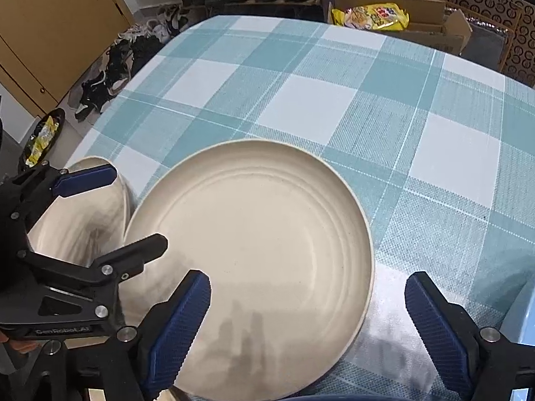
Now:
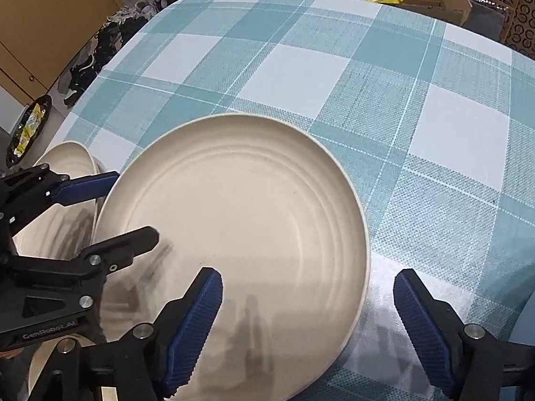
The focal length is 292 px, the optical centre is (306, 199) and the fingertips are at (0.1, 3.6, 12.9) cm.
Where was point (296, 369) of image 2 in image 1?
[303, 365]
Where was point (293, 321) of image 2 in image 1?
[303, 323]
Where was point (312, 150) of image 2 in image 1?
[324, 173]
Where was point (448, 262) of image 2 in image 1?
[443, 270]
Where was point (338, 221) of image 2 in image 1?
[347, 236]
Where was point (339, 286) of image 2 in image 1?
[347, 292]
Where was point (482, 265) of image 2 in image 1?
[473, 274]
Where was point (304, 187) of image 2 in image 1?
[317, 206]
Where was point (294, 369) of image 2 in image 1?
[302, 364]
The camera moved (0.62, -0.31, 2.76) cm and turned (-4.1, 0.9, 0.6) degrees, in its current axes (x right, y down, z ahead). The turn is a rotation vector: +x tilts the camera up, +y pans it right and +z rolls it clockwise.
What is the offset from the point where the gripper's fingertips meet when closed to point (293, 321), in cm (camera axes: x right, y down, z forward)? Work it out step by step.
In image 1: (303, 323)
Lens distortion: small
Without the rotation = (303, 323) rotated by (4.1, -0.9, -0.6) degrees = (300, 299)
Disparity in y = 299 - 321 = -22 px
Pixels from centre = 299 - 199 = 100 px
Depth = (focal length * move down - pixels from centre * move ahead) / disparity = (292 * (-0.31) - 100 * 2.76) / (-22) = (-90.52 - 276) / (-22) = -366.52 / (-22) = 16.7 cm
Right of the camera ~ -0.8 cm
Down from the camera ~ 7.4 cm
Offset = (right, down, depth) - fingertips = (-0.8, 7.4, 16.7) - (0.1, 3.6, 12.9) = (-0.9, 3.8, 3.8) cm
Between the fingers? no
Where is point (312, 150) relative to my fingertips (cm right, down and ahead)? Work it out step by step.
In image 1: (324, 173)
Lens distortion: small
Without the rotation = (324, 173) rotated by (4.1, -0.9, -0.6) degrees = (319, 152)
Disparity in x = 319 - 312 = 7 px, too small to triangulate
Depth by eye ~ 18.0 cm
Right of the camera = (x - centre x) * depth / focal length = (312 - 306) * 18.0 / 292 = 0.4 cm
Down from the camera = (y - centre y) * depth / focal length = (150 - 199) * 18.0 / 292 = -3.0 cm
Offset = (right, down, depth) - fingertips = (0.4, -3.0, 18.0) - (0.1, 3.6, 12.9) = (0.3, -6.6, 5.1) cm
Between the fingers? no
